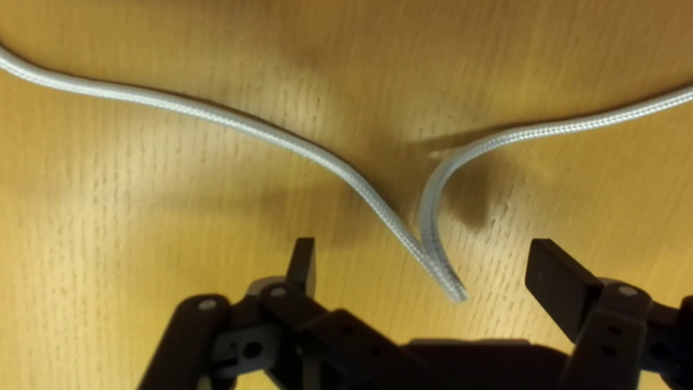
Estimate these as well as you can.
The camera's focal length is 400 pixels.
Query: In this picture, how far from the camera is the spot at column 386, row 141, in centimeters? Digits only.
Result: 17.0
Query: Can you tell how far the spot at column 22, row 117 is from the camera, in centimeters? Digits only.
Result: 16.1
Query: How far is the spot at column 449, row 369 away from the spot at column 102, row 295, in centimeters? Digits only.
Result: 17.1
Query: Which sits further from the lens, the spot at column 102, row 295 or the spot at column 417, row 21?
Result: spot at column 102, row 295
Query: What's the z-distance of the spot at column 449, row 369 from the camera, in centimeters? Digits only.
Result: 8.7
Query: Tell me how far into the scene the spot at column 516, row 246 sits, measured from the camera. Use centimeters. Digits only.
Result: 18.8
